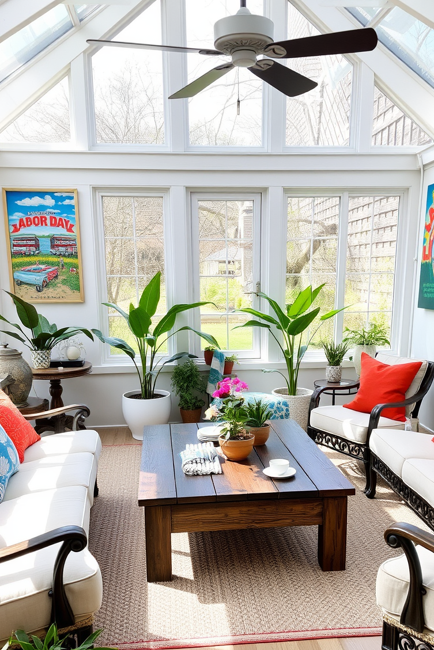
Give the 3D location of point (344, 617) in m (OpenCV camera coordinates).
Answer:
(0.55, 1.27, 2.18)

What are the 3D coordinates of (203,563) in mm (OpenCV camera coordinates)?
(-69, 1237, 2623)

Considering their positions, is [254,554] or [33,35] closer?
[254,554]

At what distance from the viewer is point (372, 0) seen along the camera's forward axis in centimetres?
399

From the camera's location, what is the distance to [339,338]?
16.9 feet

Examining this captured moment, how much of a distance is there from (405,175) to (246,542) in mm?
3710

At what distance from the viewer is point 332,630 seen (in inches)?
82.6

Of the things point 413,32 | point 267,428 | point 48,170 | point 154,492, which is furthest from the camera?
point 48,170

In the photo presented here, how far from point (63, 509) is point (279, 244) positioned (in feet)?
11.2

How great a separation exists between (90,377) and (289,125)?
2973 mm

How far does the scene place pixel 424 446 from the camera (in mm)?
3013

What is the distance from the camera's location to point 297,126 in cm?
495

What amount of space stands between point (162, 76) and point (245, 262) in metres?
1.79

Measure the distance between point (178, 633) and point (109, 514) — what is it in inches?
46.4

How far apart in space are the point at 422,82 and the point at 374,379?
2.45m

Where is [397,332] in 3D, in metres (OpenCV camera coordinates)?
(1.79, 0.08, 5.15)

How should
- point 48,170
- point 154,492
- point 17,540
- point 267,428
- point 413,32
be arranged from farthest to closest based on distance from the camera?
point 48,170 > point 413,32 > point 267,428 > point 154,492 > point 17,540

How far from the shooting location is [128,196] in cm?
489

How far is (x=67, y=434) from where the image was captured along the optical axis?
327 cm

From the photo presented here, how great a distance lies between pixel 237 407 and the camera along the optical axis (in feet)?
9.52

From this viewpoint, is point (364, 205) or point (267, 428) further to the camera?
point (364, 205)

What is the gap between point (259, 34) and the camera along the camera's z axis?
2266 millimetres

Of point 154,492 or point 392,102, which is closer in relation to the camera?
point 154,492
